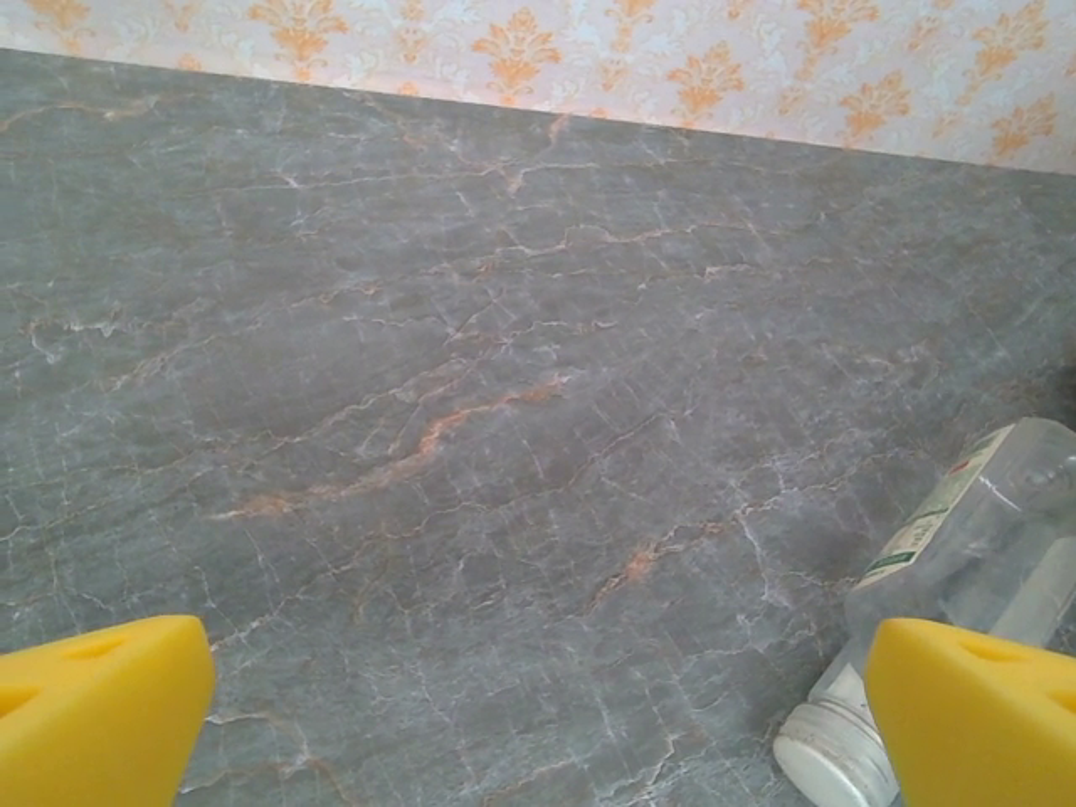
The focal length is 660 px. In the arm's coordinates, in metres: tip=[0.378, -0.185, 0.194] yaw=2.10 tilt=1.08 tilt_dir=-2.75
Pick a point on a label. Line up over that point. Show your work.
Label: at (913, 537)
Where the gripper would land: (424, 778)
Offset right in the picture ≈ 0.200 m
Offset up in the picture ≈ 0.090 m
Picture right, in the arm's axes = (cos(yaw), sin(yaw)) = (cos(2.10), sin(2.10)) = (-0.505, 0.863)
Picture up, in the arm's axes = (-sin(yaw), cos(yaw)) = (-0.863, -0.505)
Move = offset right × picture right + offset up × picture up = 0.200 × (-0.505, 0.863) + 0.090 × (-0.863, -0.505) = (-0.179, 0.127) m
Goal = tip + move = (0.378, -0.185) + (-0.179, 0.127) = (0.199, -0.058) m
Length of the move = √((-0.179)² + 0.127²) = 0.219 m
Lined up to begin with (within 0.02 m)? 0.219 ≥ 0.02, so no
